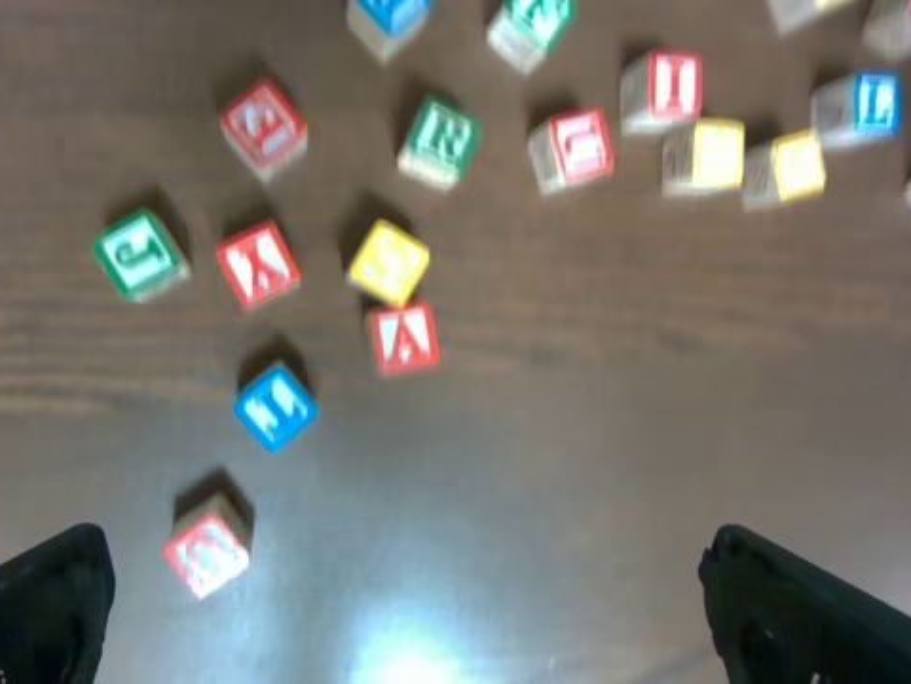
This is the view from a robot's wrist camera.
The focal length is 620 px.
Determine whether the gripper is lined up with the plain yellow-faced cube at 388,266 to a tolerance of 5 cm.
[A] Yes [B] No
A
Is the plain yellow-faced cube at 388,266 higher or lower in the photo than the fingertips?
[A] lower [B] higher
B
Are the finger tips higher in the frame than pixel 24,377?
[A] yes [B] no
B
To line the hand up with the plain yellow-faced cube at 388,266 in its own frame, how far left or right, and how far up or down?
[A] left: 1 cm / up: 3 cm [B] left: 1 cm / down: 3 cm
B
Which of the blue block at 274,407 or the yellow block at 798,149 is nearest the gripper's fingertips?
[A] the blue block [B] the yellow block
A
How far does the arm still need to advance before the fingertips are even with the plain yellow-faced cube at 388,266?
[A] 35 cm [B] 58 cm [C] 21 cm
C
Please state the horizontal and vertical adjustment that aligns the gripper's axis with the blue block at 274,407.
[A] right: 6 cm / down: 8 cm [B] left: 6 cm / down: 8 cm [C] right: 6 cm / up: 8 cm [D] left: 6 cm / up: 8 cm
B
